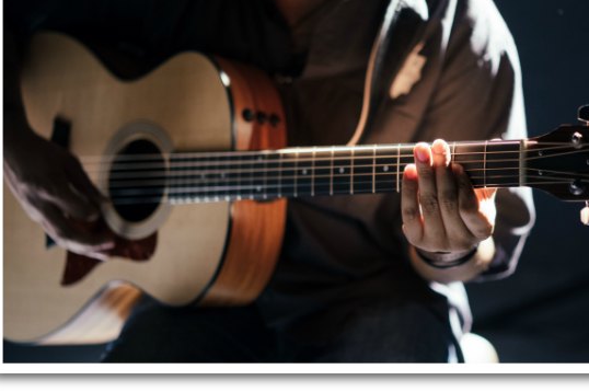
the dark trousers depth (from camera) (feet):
4
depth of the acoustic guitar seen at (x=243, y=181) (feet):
4
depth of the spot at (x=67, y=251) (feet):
4
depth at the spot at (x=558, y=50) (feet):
4
